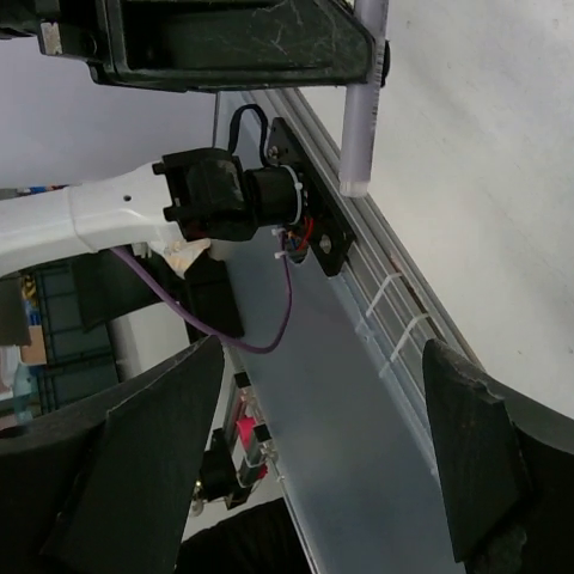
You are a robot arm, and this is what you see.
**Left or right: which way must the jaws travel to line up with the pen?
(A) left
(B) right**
B

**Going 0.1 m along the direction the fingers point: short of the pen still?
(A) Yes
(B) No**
B

